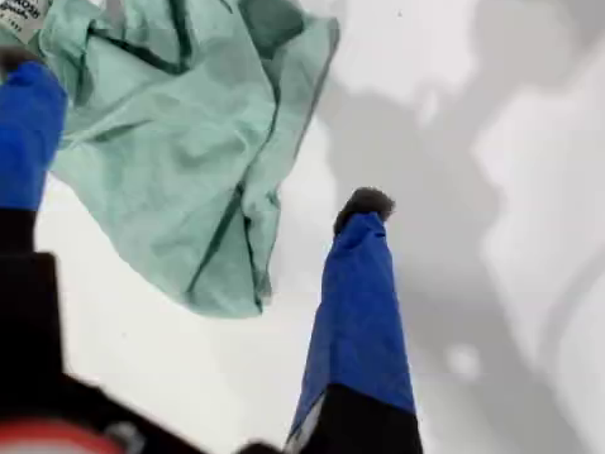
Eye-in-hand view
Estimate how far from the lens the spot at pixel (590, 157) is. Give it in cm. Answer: 23 cm
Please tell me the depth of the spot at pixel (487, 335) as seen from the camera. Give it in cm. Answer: 26 cm
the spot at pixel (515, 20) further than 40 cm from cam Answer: no
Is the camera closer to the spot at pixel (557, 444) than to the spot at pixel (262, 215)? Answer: yes
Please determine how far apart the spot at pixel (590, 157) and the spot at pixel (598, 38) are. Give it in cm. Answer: 4 cm
